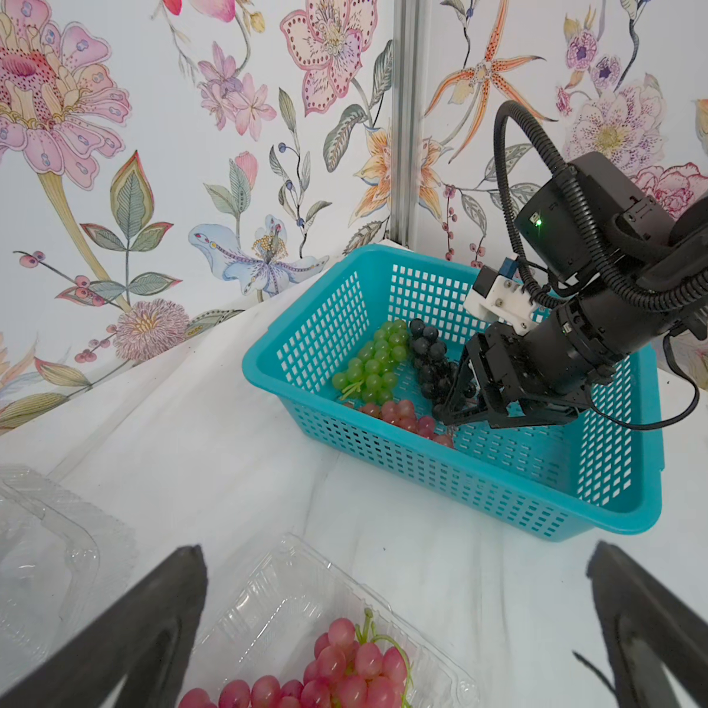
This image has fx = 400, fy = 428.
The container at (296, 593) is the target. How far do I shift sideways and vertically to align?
83 mm left, 223 mm down
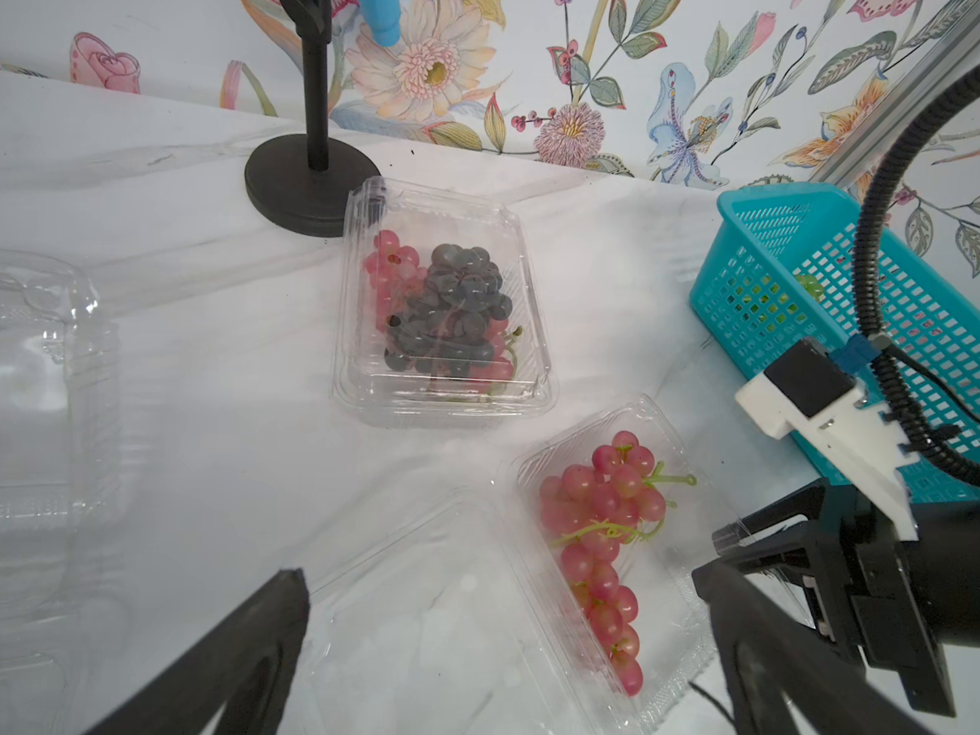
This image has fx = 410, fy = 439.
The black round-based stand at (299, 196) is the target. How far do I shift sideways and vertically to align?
168 mm left, 48 mm up
